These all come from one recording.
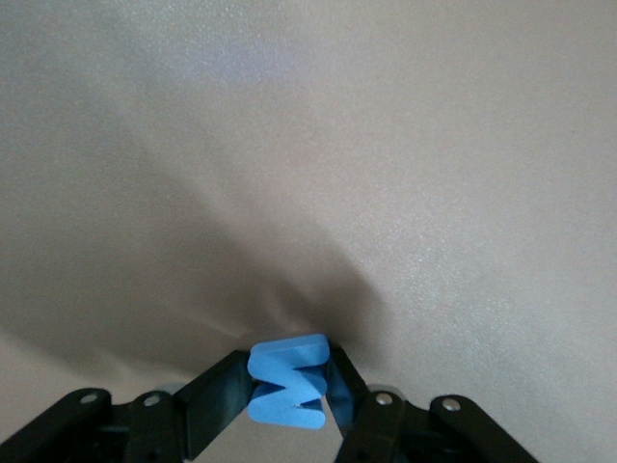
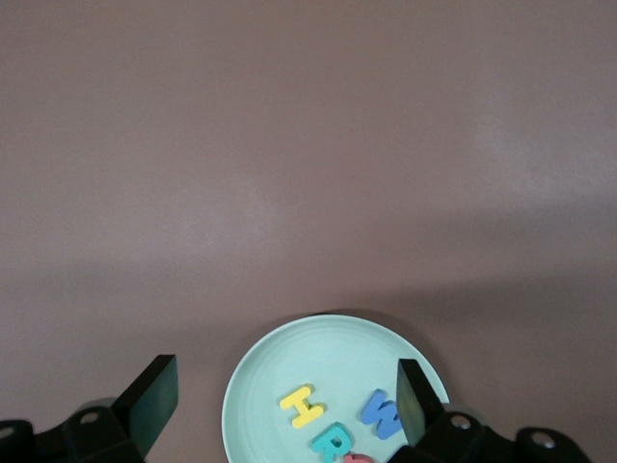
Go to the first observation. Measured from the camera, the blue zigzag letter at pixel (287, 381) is 13.9 cm away.
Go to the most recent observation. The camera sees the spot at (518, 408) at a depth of 32.7 cm.
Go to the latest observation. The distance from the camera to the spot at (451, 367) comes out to 33.2 cm.
